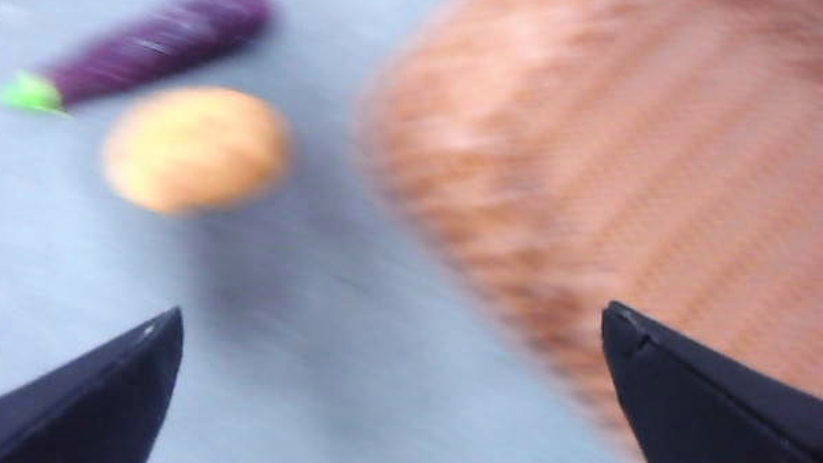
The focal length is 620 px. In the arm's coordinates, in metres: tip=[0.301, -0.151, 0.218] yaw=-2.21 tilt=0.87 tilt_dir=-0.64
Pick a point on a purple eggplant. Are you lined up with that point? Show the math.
Purple eggplant: at (210, 21)
Spot straight below the gripper: (398, 455)
Error right in the image ~ -0.114 m
Error up in the image ~ 0.245 m
Image right, in the arm's axes = (cos(yaw), sin(yaw)) = (cos(-2.21), sin(-2.21)) = (-0.597, -0.803)
Image up, in the arm's axes = (-sin(yaw), cos(yaw)) = (0.803, -0.597)
Move = error right * image right + error up * image up = -0.114 * (-0.597, -0.803) + 0.245 * (0.803, -0.597) = (0.265, -0.055) m
Target = tip + move = (0.301, -0.151) + (0.265, -0.055) = (0.566, -0.206) m
Length of the move = sqrt(0.265**2 + (-0.055)**2) = 0.271 m
Lined up (within 0.02 m)? 0.271 >= 0.02, so no
